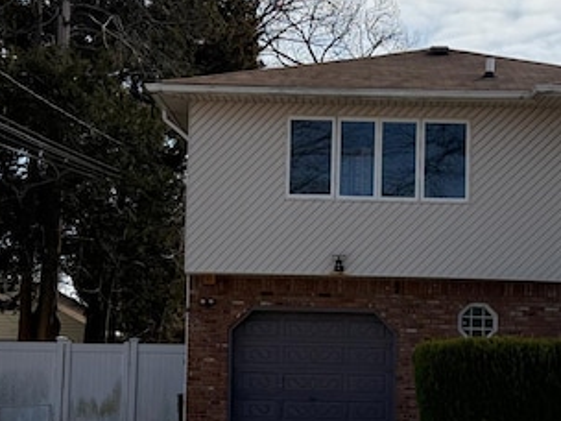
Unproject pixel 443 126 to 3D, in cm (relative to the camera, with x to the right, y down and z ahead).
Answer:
(254, -130, 1735)

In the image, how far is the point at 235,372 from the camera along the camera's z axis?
17600mm

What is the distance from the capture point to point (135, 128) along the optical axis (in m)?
22.4

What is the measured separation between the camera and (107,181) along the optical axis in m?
23.4

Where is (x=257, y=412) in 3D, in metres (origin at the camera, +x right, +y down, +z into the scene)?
(-0.37, 3.18, 17.50)

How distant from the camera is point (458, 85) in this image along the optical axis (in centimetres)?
1725

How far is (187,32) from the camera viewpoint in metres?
26.4

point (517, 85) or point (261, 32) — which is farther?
point (261, 32)

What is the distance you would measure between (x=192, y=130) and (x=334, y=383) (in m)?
4.55

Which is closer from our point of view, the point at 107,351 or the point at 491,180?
the point at 491,180

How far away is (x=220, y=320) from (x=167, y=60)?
380 inches

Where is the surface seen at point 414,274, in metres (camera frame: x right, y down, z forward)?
(2.05, 0.97, 16.98)

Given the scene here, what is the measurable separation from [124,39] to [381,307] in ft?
35.3

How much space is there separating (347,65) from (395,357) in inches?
197

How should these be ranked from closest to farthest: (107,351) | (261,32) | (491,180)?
(491,180) → (107,351) → (261,32)

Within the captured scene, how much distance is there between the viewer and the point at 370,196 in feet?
56.4

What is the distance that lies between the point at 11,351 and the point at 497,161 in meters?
9.49

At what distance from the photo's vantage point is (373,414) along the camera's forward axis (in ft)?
56.4

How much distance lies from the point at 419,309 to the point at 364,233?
4.84 ft

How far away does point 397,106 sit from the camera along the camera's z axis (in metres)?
17.3

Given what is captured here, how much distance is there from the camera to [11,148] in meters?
23.0

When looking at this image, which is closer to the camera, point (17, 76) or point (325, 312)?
point (325, 312)

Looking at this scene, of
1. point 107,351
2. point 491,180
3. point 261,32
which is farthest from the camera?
point 261,32
